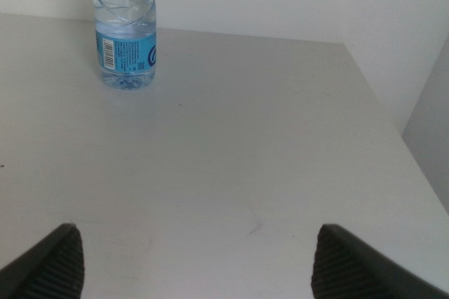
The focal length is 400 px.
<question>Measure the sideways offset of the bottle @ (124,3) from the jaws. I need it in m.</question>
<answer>Left by 0.063 m</answer>
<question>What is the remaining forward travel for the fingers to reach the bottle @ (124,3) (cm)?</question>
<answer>About 32.7 cm</answer>
